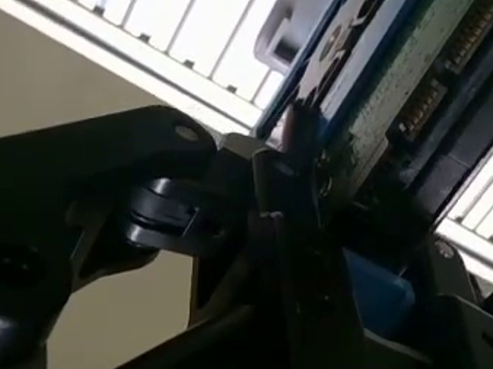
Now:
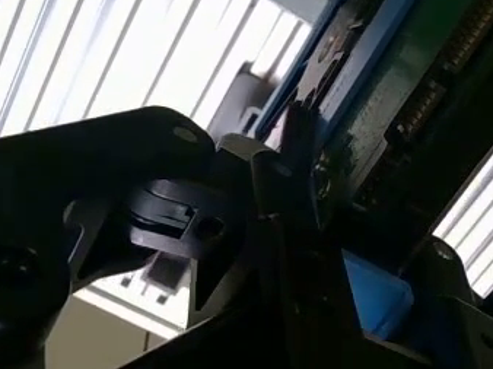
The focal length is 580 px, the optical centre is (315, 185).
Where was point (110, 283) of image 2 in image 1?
[211, 93]
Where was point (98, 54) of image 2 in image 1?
out of view
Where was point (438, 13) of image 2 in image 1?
moved
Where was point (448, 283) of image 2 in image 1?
on the gripper
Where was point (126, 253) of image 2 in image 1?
on the gripper
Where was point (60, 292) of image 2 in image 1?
on the gripper
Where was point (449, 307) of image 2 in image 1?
on the gripper
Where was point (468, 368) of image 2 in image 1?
on the gripper
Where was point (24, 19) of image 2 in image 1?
out of view
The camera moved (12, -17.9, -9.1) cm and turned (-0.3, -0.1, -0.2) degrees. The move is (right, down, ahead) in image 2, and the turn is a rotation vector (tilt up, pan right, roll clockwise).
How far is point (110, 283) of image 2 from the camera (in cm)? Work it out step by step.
Same point in image 1: (211, 93)
Lens distortion: small
With the camera's turn undone = (211, 93) rotated by (0.3, 0.1, 0.2) degrees = (212, 90)
Parallax in y = 90 - 283 = -193 px
Pixels from centre = 90 - 185 = -95 px
Depth = (focal length * move down - pixels from centre * move ahead) / parallax = (580 * (-17.9) - (-95) * (-9.1)) / (-193) = (-10382 - 864.5) / (-193) = -11246.5 / (-193) = 58.3 cm
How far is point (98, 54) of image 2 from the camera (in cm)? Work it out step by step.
Same point in image 1: out of view, so can't triangulate
Estimated depth: about 48.4 cm
